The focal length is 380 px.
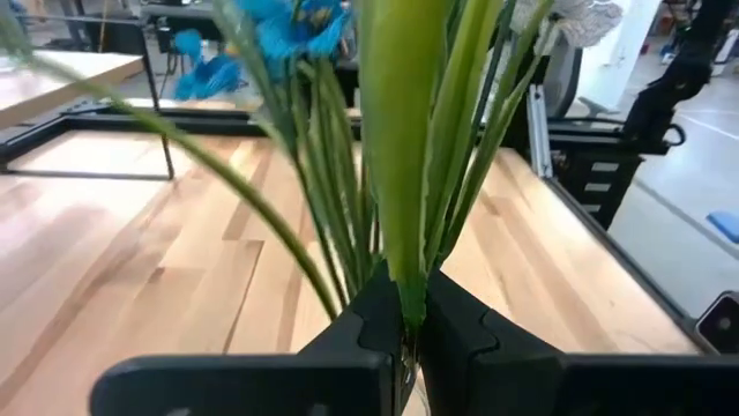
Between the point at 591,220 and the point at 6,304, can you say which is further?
the point at 591,220

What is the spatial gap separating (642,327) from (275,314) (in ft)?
1.017

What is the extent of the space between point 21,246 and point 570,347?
510mm

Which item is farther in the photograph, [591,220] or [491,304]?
[591,220]

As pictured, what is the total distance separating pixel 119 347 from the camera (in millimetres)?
271

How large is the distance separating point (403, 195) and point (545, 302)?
0.317 metres

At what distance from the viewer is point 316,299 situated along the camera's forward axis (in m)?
0.324

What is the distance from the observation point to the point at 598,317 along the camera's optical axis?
0.322 m

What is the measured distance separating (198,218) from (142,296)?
0.123m

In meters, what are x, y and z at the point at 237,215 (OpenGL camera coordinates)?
(-0.157, -0.005, -0.432)

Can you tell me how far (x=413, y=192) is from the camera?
0.070 m

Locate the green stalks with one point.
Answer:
(407,283)

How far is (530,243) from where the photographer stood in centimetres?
41.3

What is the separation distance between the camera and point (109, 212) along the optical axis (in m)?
0.422

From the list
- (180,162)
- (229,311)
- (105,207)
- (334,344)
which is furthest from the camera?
(180,162)

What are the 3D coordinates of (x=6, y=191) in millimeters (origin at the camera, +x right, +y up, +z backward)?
(-442, 24, -447)

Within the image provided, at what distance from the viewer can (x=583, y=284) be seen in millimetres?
359

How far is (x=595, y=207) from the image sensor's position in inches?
27.56
